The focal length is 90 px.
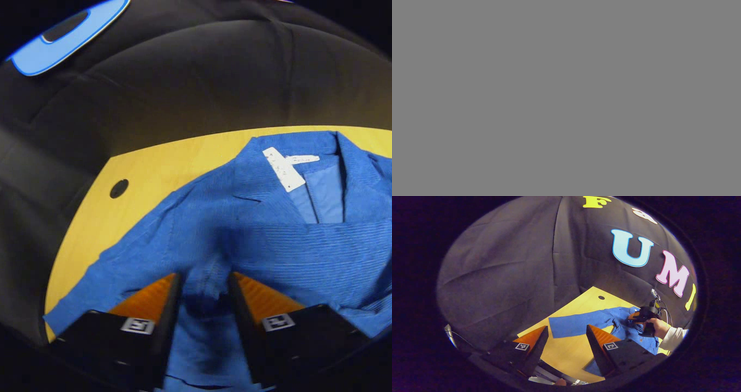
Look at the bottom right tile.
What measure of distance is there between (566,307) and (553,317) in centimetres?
12.2

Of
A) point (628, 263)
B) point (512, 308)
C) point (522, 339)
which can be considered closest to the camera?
point (522, 339)

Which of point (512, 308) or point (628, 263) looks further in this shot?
point (512, 308)

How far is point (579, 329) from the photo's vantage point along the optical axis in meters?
0.377

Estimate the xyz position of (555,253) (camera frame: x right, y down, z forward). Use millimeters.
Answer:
(-96, -423, 673)

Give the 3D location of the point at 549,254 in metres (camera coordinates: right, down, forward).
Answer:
(-0.143, -0.401, 0.659)

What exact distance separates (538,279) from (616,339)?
71.7 centimetres

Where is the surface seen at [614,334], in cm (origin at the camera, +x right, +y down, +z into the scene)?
(24.6, 22.5, 35.8)

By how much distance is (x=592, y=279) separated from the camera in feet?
2.554

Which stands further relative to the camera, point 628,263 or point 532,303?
point 532,303

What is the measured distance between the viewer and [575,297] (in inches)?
40.28

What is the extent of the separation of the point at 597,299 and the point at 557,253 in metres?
0.556

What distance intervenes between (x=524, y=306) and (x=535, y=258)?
0.460m

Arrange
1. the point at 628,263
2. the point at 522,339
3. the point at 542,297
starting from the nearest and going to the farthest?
the point at 522,339, the point at 628,263, the point at 542,297

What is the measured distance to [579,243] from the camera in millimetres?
638

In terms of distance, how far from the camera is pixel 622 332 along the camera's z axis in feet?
1.214

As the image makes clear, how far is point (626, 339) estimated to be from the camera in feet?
0.235

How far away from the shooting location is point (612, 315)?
0.481 meters

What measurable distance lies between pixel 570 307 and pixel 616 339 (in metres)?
0.454

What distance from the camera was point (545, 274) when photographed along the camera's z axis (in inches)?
28.60

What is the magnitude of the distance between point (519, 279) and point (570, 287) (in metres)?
0.536

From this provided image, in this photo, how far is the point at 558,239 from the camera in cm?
60.4

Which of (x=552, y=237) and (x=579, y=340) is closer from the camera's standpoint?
(x=579, y=340)
